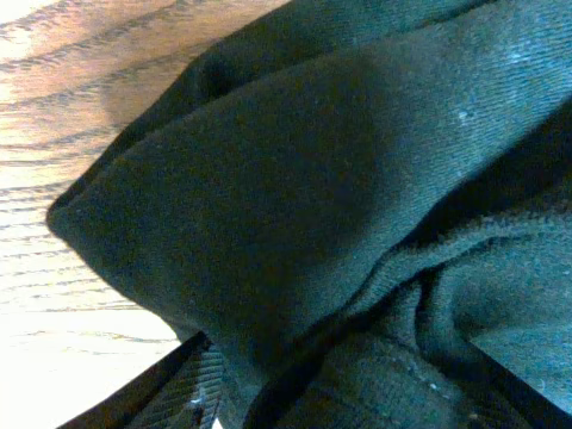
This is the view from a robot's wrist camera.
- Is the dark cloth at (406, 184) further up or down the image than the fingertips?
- The dark cloth at (406, 184) is further up in the image.
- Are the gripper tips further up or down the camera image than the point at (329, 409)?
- The gripper tips are further up in the camera image.
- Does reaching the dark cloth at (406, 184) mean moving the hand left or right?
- Right, judging by the image.
